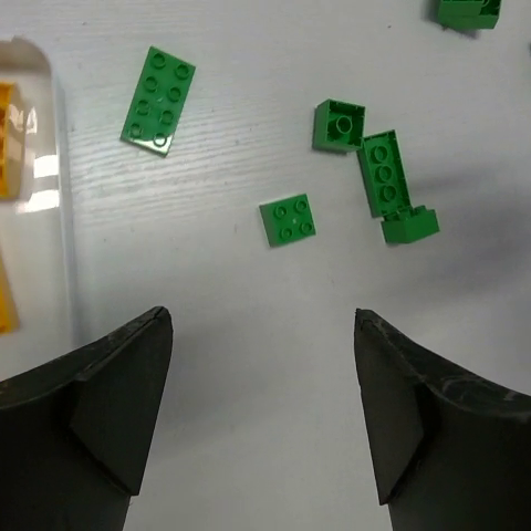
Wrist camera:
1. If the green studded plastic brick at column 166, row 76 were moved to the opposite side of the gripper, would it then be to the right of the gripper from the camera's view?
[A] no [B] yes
[B] yes
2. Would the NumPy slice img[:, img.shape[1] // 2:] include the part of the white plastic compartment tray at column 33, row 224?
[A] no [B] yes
[A] no
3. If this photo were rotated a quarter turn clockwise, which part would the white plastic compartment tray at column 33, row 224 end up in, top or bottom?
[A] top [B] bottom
[A] top
